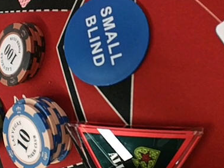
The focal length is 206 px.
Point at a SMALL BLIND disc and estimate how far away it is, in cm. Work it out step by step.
Location: (106, 39)
Edges: (77, 76), (136, 4)
Span in pixels = √((136 - 77)² + (76 - 4)²) = 93 px
Actual span ≈ 4.8 cm
Depth = focal length · actual span / span in pixels = 206 · 4.8 / 93 = 10.6 cm
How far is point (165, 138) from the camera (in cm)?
9.1
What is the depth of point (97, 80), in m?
0.103
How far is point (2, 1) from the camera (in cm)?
13.7
